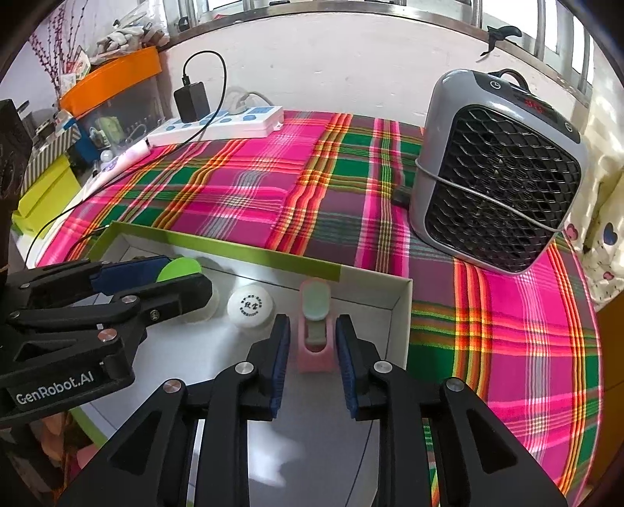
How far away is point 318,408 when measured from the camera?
0.109m

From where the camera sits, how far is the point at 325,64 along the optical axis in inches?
12.71

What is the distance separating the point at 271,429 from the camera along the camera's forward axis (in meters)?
0.102

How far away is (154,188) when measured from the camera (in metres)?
0.244

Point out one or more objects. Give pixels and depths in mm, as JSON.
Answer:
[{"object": "white power strip", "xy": [218, 124], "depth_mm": 291}, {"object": "green lid", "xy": [181, 268], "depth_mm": 129}, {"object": "grey fan heater", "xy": [499, 183], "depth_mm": 100}, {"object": "white ping-pong ball", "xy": [250, 306], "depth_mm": 126}]

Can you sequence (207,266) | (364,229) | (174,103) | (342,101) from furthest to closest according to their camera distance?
(174,103)
(342,101)
(364,229)
(207,266)

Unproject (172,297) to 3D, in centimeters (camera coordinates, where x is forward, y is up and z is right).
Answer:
(9.6, -1.7, -6.3)

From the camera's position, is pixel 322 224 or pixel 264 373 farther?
pixel 322 224

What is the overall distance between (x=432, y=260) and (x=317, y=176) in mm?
136

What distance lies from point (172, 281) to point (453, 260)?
0.603 feet

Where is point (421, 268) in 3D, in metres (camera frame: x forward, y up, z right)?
(0.159, -0.005, 0.079)

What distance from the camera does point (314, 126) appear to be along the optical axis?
1.019 feet

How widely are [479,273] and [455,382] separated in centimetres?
12.3

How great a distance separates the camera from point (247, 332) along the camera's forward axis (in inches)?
5.18

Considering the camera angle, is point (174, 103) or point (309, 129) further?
point (174, 103)

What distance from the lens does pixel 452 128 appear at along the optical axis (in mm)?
97

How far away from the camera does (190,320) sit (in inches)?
5.53

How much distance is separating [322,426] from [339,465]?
0.025 m
